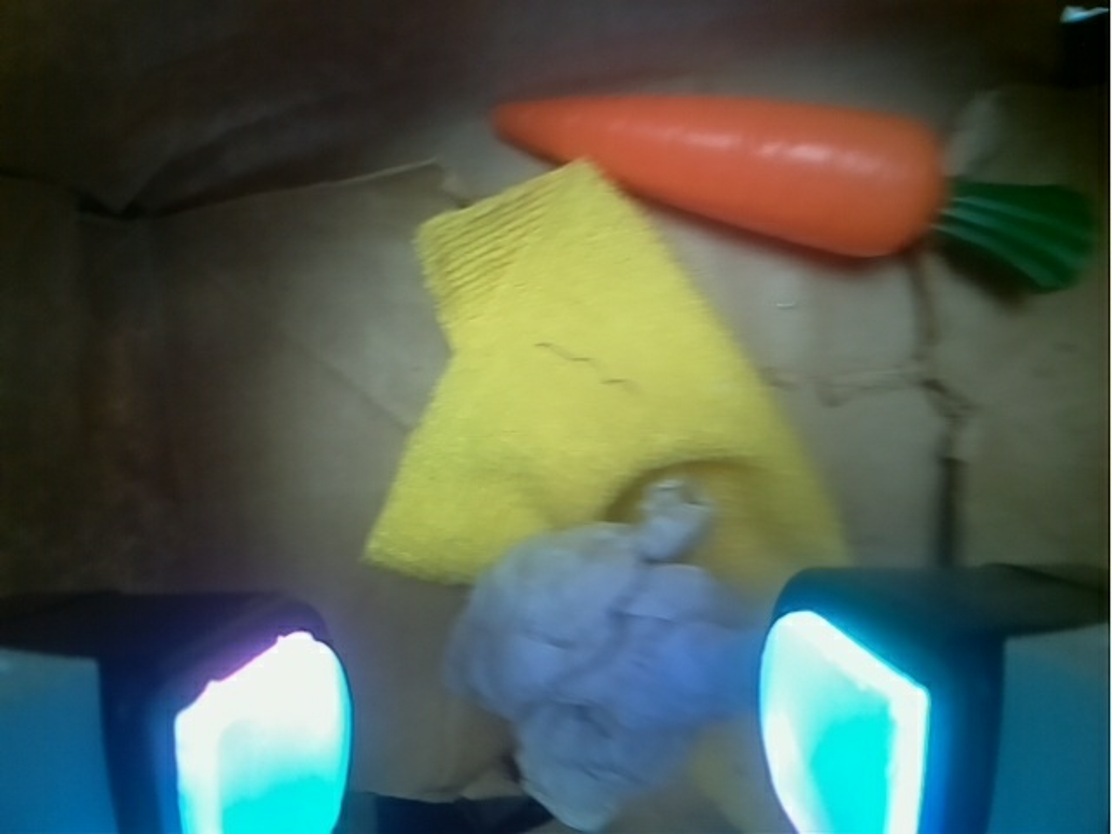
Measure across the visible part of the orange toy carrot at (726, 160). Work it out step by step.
True span ≈ 12.8 cm
Endpoints: (493, 120), (1090, 223)
Apparent span = sqrt((1090 - 493)^2 + (223 - 120)^2) = 606 px
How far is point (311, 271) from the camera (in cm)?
13.9
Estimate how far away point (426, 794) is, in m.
0.126
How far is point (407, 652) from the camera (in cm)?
13.0
